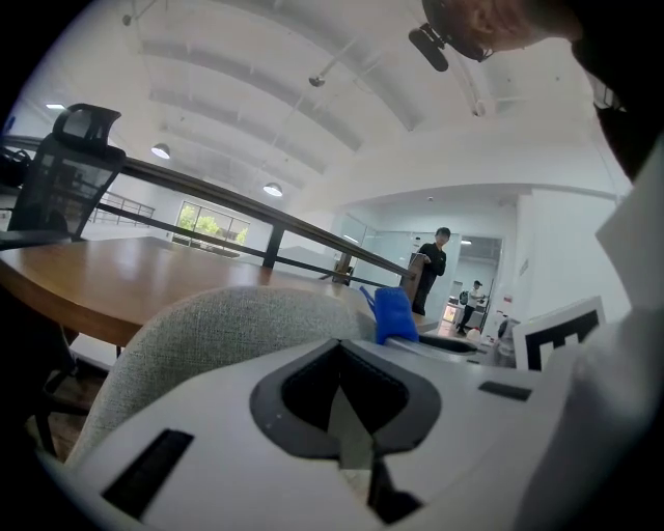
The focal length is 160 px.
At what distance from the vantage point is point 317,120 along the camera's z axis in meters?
2.547

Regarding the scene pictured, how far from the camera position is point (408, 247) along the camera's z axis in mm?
3903

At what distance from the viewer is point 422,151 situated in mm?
1920

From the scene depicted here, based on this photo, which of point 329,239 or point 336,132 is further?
point 336,132

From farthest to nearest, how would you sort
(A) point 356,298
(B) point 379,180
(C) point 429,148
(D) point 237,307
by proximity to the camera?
(B) point 379,180, (C) point 429,148, (A) point 356,298, (D) point 237,307

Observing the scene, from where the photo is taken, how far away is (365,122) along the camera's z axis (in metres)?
2.430

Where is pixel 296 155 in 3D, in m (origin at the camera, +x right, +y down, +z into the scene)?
(-1.056, -3.003, 3.703)

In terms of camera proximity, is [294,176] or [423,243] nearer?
[423,243]

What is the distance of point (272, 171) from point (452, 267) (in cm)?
569.1

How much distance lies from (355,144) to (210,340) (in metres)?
4.194

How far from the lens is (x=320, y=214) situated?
425.4cm

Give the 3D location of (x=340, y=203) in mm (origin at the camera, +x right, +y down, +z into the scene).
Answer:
(121, -1315, 3223)

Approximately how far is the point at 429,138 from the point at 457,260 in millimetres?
2487

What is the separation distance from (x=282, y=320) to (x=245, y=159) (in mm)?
5648

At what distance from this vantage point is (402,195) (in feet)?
7.203

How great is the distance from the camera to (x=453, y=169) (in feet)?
4.978

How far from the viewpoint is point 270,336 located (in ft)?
0.374
